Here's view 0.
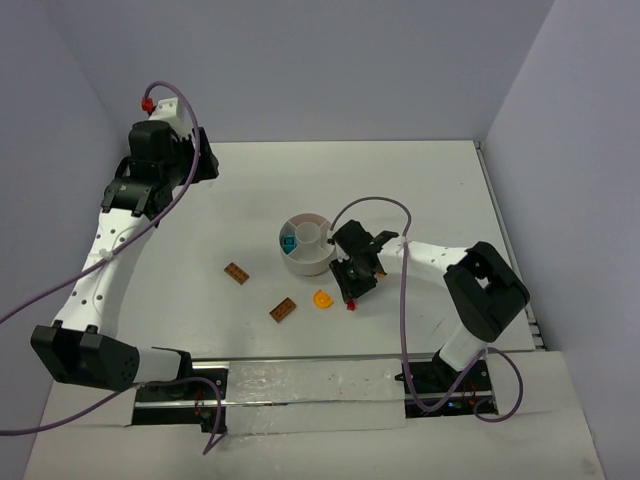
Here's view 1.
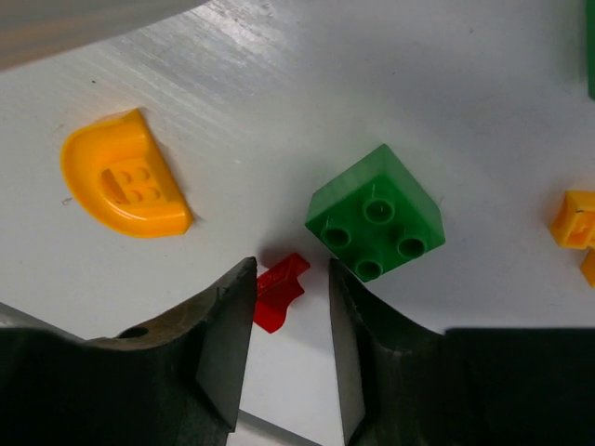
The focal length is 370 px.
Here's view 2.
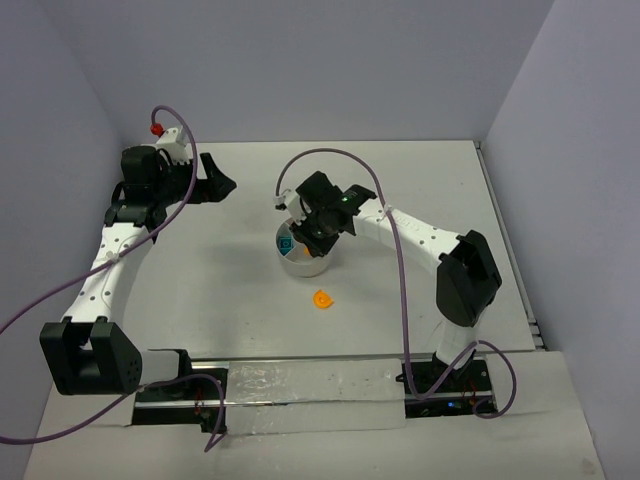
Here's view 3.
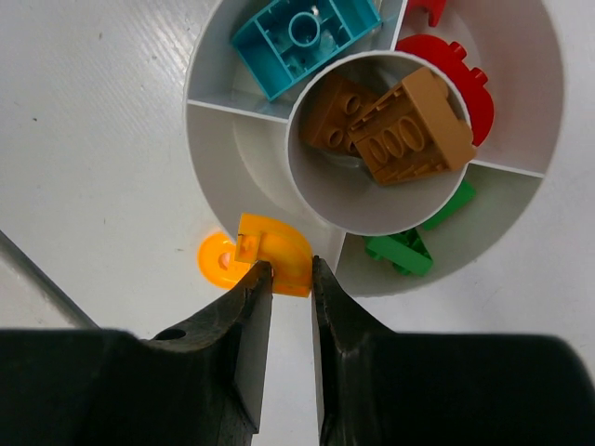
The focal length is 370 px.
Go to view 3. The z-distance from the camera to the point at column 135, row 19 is 22 cm.
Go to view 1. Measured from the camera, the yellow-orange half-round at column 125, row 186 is 13 cm away.
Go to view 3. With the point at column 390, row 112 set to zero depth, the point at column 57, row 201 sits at 13 cm.
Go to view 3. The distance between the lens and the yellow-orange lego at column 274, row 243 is 14 cm.
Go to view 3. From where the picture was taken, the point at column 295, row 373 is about 32 cm away.
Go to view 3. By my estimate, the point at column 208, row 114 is 16 cm from the camera.
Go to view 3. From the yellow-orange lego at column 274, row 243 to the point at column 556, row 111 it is 12 cm.
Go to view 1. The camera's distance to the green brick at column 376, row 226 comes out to 11 cm.
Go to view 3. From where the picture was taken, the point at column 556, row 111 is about 14 cm away.
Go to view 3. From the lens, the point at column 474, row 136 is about 17 cm away.
